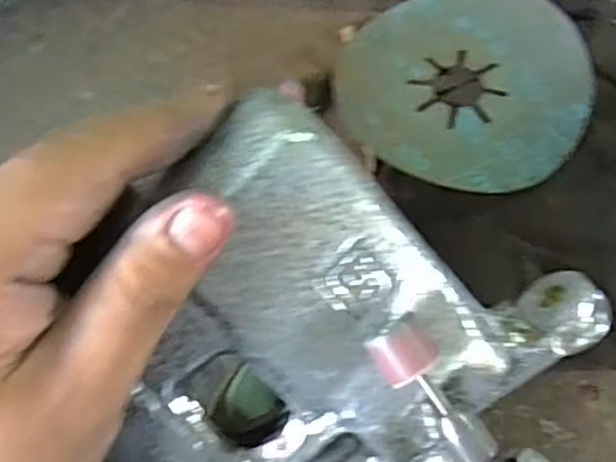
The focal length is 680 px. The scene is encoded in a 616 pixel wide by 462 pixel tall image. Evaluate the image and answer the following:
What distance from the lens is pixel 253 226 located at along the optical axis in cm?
16.1

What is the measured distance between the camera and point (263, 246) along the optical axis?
163 millimetres

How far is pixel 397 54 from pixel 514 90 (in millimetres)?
56

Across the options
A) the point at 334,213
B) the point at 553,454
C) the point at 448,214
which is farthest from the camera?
the point at 448,214

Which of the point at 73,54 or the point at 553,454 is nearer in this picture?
the point at 553,454

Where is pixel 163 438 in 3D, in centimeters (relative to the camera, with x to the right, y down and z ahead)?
(-3.9, 5.5, 17.9)

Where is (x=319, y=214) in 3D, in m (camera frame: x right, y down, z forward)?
(0.003, -0.004, 0.166)

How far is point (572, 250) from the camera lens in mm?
289

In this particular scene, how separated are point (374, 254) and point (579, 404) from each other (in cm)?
14.9

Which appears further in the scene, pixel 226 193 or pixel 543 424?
pixel 543 424

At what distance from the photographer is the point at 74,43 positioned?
1.083ft

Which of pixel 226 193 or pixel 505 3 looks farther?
pixel 505 3

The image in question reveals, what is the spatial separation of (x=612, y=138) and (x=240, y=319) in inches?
8.40

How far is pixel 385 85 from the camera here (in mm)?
316

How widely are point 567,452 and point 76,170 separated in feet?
0.709

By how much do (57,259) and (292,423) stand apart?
0.079 m

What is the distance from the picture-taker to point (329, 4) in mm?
345

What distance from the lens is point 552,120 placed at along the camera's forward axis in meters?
0.305

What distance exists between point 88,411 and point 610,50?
291 millimetres

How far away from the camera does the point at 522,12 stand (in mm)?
318

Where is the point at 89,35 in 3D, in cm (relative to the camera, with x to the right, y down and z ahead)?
(-10.9, -9.7, 33.3)

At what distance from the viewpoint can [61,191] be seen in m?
0.141

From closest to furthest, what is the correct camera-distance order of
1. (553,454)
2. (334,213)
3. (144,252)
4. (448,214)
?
(144,252), (334,213), (553,454), (448,214)
